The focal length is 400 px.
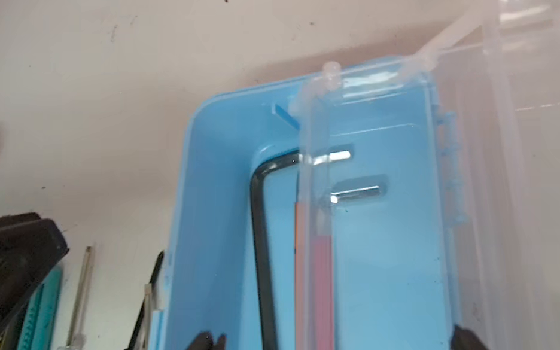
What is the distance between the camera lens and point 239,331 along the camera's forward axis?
0.285 meters

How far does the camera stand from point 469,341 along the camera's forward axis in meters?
0.086

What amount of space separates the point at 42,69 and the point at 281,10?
31.6cm

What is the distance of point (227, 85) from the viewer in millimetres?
355

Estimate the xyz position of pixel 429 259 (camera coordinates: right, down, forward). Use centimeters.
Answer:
(9.0, 4.7, 23.9)

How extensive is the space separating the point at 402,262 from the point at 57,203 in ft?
1.096

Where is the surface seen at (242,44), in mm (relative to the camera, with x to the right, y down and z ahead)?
(-33, -111, 359)

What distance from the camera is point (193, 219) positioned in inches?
10.10

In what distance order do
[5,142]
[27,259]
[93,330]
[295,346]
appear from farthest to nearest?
[5,142]
[93,330]
[295,346]
[27,259]

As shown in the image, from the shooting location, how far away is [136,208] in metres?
0.368

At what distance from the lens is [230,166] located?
29.0 cm

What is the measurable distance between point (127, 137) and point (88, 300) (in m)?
0.133

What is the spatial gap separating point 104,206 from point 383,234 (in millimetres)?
256

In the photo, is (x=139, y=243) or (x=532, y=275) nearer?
(x=532, y=275)

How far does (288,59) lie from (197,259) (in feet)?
0.544

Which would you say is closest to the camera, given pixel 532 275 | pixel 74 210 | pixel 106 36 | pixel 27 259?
pixel 27 259

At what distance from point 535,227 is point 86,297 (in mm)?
343

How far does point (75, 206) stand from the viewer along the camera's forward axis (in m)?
0.406

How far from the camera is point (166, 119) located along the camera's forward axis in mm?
379

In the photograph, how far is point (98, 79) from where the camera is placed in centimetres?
44.4

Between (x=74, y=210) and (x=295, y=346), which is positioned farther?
(x=74, y=210)

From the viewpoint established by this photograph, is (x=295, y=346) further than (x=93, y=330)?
No

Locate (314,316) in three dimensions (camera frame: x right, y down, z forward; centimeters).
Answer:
(2.3, 8.0, 26.0)
